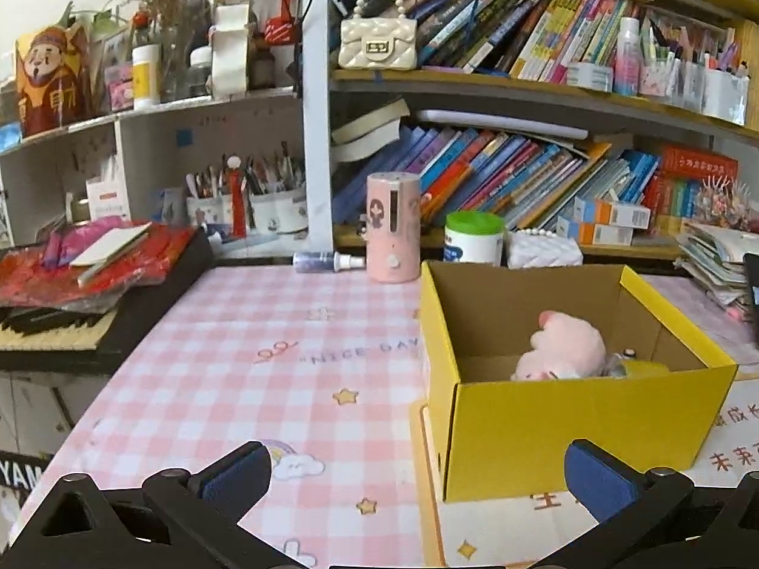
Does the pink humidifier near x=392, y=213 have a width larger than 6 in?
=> Nope.
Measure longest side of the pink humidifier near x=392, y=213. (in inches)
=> 6.7 in.
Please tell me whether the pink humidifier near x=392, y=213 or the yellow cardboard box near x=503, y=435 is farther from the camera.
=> The pink humidifier.
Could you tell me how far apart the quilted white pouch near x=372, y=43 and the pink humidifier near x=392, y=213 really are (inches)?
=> 11.2 in.
